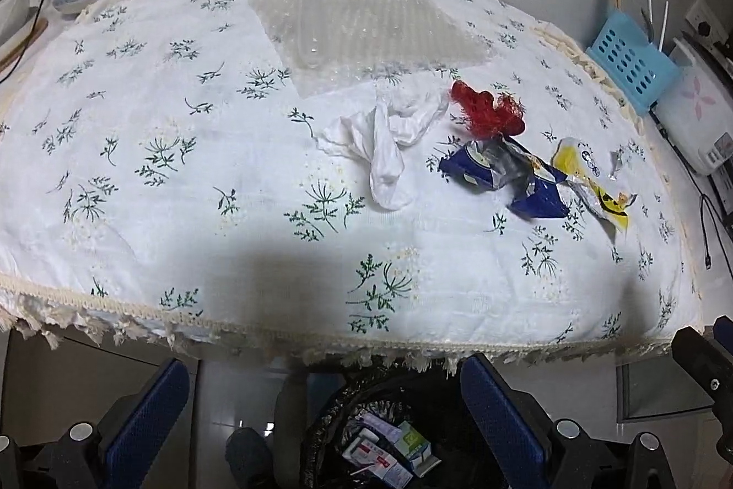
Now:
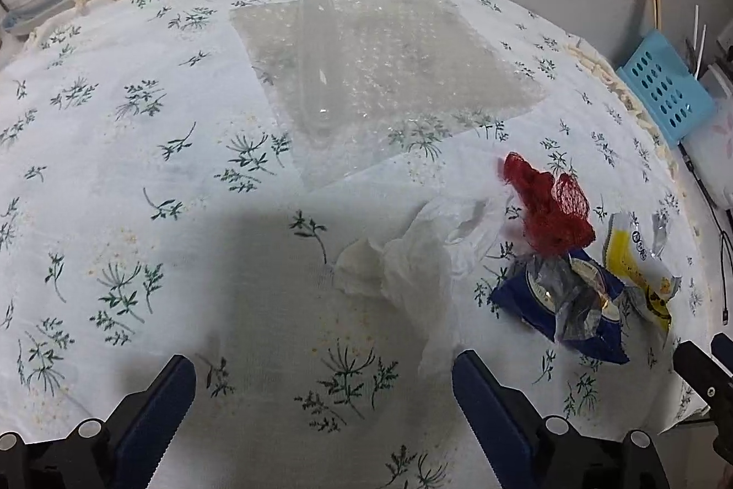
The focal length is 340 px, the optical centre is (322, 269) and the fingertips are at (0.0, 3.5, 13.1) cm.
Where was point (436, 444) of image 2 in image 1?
[398, 256]
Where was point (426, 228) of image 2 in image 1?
[379, 106]
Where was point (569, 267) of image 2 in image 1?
[504, 147]
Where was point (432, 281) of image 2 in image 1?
[384, 136]
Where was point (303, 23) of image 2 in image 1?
[302, 4]
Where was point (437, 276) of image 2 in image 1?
[388, 132]
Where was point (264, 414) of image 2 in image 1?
[259, 224]
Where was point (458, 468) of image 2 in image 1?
[422, 288]
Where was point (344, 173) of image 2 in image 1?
[328, 90]
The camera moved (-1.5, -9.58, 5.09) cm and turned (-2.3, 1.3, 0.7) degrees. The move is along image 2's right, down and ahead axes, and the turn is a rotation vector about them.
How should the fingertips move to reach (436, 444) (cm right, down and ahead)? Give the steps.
In image 1: (398, 256)
Lens distortion: too large to triangulate
Depth ≈ 14.0 cm
Right of the camera ≈ 5.4 cm
Down from the camera ≈ 8.3 cm
Offset = (right, down, depth) − fingertips = (5.4, 8.3, 14.0) − (0.0, 3.5, 13.1) = (5.4, 4.8, 0.9) cm
Between the fingers? no
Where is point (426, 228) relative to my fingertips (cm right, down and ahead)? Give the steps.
In image 1: (379, 106)
Lens distortion: too large to triangulate
Depth ≈ 14.6 cm
Right of the camera = (x − centre x) × depth / focal length = (426 − 322) × 14.6 / 340 = 4.5 cm
Down from the camera = (y − centre y) × depth / focal length = (228 − 269) × 14.6 / 340 = -1.8 cm
Offset = (right, down, depth) − fingertips = (4.5, -1.8, 14.6) − (0.0, 3.5, 13.1) = (4.5, -5.3, 1.5) cm
Between the fingers? no
